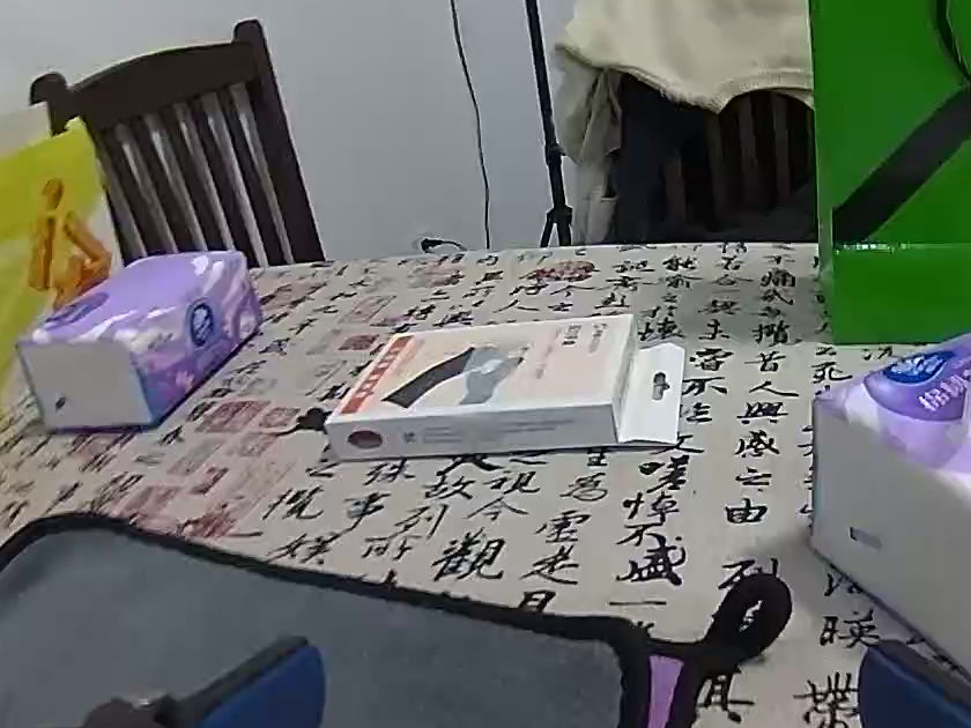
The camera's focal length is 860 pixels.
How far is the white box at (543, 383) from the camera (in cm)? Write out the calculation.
True size ≈ 15.6 cm
Edges: (347, 394), (681, 377)
Size in the image = √((681 - 347)² + (394 - 377)²) = 334 px
Depth = focal length × true size / size in the image = 860 × 15.6 / 334 = 40.2 cm
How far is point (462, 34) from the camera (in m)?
1.51
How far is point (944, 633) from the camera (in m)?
0.23
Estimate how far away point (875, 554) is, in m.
0.25
